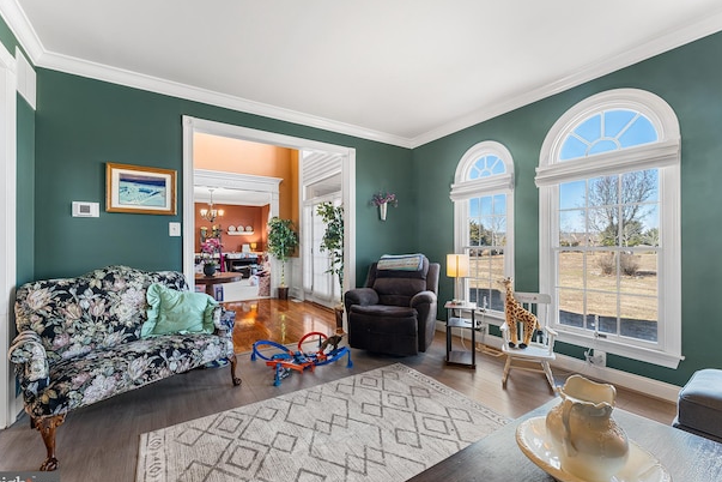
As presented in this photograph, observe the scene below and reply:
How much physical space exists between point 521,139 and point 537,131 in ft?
0.57

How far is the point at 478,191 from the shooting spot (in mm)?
3895

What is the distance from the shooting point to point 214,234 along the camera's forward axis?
25.9 ft

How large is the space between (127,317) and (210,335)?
642 millimetres

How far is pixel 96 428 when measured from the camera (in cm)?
204

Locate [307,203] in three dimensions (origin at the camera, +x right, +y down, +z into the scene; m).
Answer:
(-1.13, -0.79, 6.60)

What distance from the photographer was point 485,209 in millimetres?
3970

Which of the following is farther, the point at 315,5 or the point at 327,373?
the point at 327,373

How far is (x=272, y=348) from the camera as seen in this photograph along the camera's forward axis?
365 cm

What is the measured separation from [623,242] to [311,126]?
139 inches

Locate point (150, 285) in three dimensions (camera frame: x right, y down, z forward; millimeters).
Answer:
(-1794, 382, 2680)

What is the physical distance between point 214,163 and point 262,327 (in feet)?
12.6

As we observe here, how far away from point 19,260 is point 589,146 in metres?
4.81

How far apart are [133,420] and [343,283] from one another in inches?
113

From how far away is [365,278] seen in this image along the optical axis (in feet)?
14.6

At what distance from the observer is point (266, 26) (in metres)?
2.35

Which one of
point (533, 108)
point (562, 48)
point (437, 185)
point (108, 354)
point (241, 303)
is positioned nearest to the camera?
point (108, 354)

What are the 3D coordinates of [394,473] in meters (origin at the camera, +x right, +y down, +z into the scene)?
(0.17, 1.20, 1.63)

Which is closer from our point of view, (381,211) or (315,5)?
(315,5)

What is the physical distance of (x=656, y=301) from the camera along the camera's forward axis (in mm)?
2611

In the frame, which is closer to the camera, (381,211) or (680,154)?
(680,154)

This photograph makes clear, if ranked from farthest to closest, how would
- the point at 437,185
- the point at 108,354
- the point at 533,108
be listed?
1. the point at 437,185
2. the point at 533,108
3. the point at 108,354

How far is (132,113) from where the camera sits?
3.01 metres
